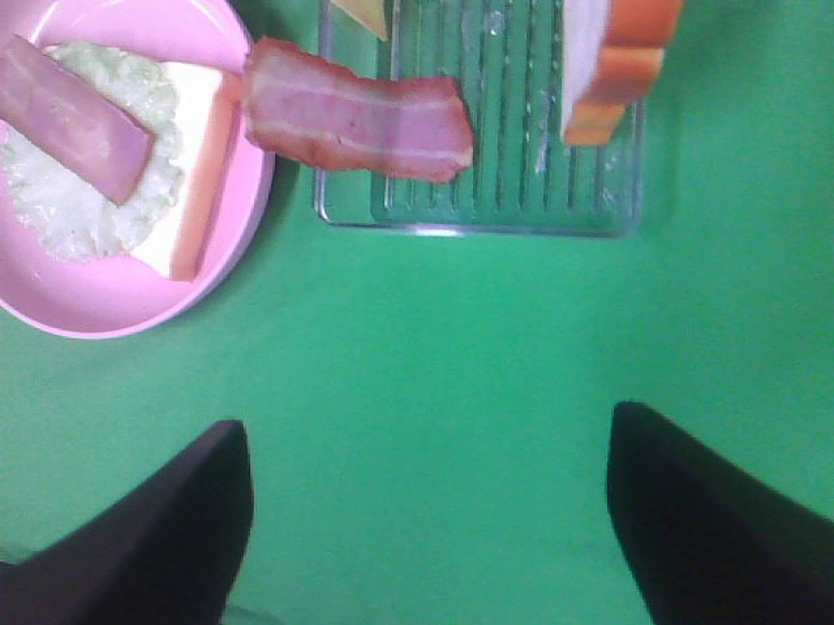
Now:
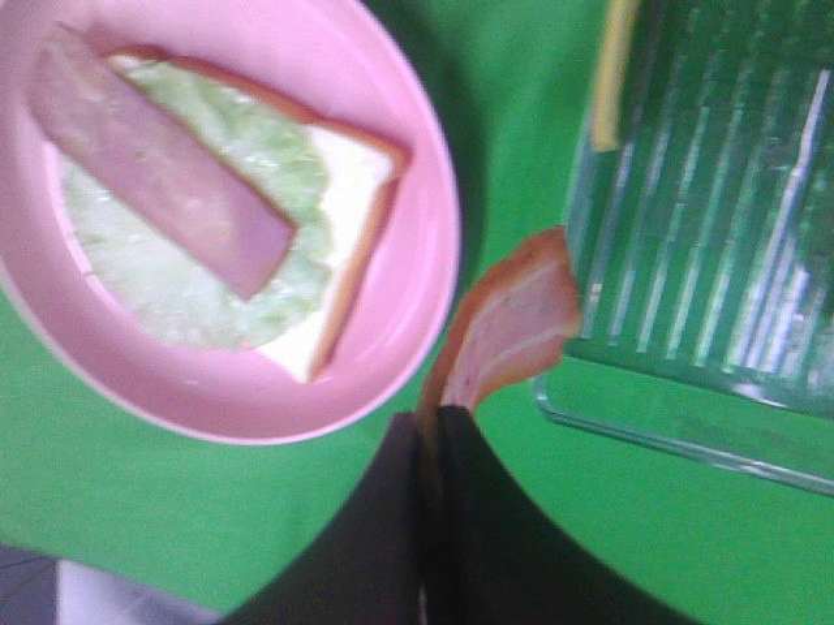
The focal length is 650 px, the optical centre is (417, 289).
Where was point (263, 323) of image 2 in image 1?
[133, 224]
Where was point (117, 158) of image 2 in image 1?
[38, 113]
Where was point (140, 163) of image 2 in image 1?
[52, 112]
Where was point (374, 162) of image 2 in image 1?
[211, 77]
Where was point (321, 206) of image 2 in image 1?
[174, 120]
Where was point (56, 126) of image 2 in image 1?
[2, 103]
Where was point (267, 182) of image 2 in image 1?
[136, 107]
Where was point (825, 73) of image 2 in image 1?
out of view
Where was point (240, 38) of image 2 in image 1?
[132, 27]
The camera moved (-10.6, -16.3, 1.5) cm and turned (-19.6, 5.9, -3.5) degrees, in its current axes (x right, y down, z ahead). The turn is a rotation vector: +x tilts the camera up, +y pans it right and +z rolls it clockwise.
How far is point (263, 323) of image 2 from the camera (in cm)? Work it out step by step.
Same point in image 1: (133, 224)
Lens distortion: small
Corrected for the turn = (133, 224) rotated by (19.6, -5.9, 3.5) degrees = (24, -53)
Parallax in y = -53 - 323 = -376 px
Pixels from centre = -53 - 289 = -342 px
Depth = (focal length × move down - pixels from centre × move ahead) / parallax = (650 × (-16.3) - (-342) × 1.5) / (-376) = (-10595 - (-513)) / (-376) = -10082 / (-376) = 26.8 cm
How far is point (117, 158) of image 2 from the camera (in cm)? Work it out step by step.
Same point in image 1: (38, 113)
Lens distortion: small
Corrected for the turn = (38, 113) rotated by (19.6, -5.9, 3.5) degrees = (-122, -224)
Parallax in y = -224 - 158 = -382 px
Pixels from centre = -224 - 289 = -513 px
Depth = (focal length × move down - pixels from centre × move ahead) / parallax = (650 × (-16.3) - (-513) × 1.5) / (-382) = (-10595 - (-769.5)) / (-382) = -9825.5 / (-382) = 25.7 cm
